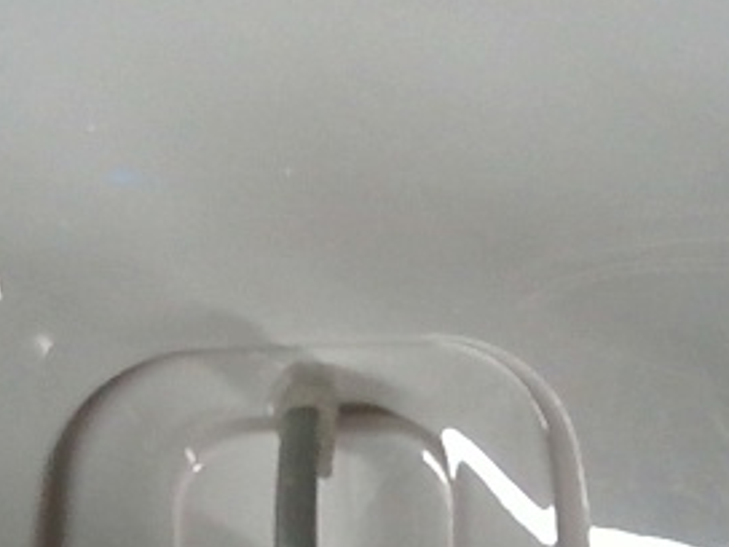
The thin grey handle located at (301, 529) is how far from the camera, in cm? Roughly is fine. That's 16 cm.
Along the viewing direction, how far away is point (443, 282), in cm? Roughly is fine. About 18 cm.
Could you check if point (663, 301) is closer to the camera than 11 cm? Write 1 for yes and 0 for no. 0
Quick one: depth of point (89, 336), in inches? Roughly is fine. 7 in, roughly.
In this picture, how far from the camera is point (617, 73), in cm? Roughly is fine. Roughly 18 cm.
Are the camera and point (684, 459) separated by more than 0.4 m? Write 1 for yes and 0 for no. 0
